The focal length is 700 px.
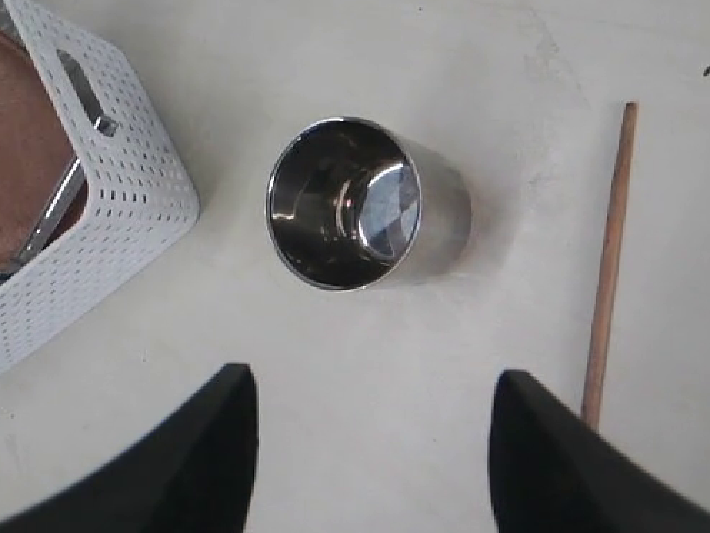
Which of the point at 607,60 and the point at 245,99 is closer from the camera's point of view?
the point at 607,60

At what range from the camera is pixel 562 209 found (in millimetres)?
312

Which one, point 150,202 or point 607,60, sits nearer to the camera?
point 607,60

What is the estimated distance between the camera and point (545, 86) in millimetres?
315

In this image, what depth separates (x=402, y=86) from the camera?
343mm

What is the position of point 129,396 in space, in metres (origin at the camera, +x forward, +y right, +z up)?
(0.410, -0.130, -0.075)

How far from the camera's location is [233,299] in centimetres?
38.2

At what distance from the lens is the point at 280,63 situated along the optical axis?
1.218 feet

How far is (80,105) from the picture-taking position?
1.101 feet

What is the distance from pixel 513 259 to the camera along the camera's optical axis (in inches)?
12.61

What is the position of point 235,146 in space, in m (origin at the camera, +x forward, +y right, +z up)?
(0.383, -0.066, 0.066)

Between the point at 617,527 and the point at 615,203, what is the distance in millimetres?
251

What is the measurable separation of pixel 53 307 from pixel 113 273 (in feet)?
0.120

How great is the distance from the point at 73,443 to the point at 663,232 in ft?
1.132

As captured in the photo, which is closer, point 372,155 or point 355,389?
point 372,155

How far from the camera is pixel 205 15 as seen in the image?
391 millimetres

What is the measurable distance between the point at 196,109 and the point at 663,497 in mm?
355

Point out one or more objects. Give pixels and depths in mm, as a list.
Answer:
- cup (345, 203): 321 mm
- basket (115, 200): 335 mm
